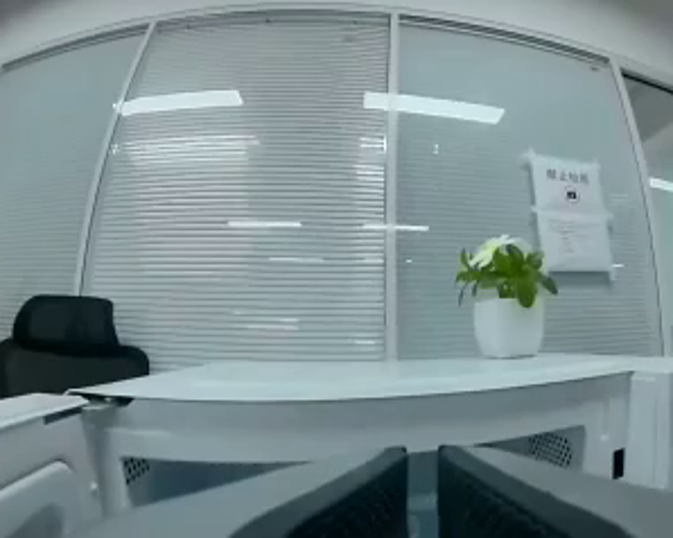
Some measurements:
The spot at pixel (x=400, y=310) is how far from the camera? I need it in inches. roughly 40.6 inches
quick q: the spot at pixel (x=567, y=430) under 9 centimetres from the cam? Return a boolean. false
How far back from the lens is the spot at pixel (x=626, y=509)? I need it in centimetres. roughly 4.3 centimetres
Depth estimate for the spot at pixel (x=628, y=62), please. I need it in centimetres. roughly 117.4 centimetres
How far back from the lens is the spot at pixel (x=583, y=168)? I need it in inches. roughly 42.8 inches
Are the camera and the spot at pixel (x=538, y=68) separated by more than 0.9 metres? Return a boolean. true
